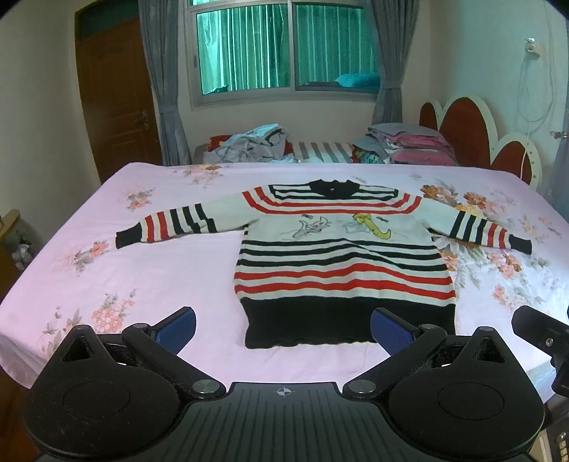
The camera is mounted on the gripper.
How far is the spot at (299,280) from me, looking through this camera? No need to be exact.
~47 centimeters

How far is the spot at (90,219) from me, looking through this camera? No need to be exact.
~66 centimeters

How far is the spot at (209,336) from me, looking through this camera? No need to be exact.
~38 centimeters

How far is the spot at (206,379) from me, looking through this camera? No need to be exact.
~6 centimeters

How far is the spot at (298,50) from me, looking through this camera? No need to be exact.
~183 centimeters

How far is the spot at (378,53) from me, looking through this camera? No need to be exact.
~166 centimeters

